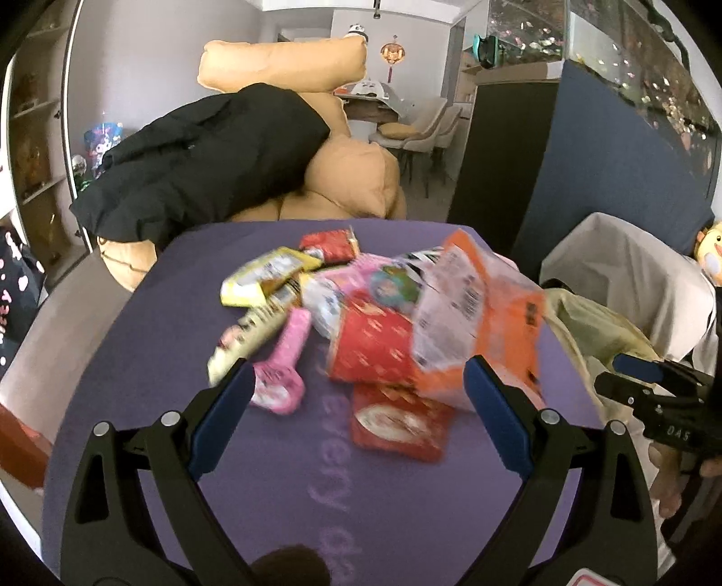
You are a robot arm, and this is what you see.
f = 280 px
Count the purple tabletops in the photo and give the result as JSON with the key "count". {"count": 1}
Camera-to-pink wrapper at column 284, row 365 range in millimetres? 206
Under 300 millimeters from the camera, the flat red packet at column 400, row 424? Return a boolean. True
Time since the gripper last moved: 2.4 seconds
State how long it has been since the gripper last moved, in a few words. 2.4 seconds
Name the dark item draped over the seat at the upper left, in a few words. A black jacket or cloth
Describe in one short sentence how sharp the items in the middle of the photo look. They look somewhat blurry, with their printed text smeared.
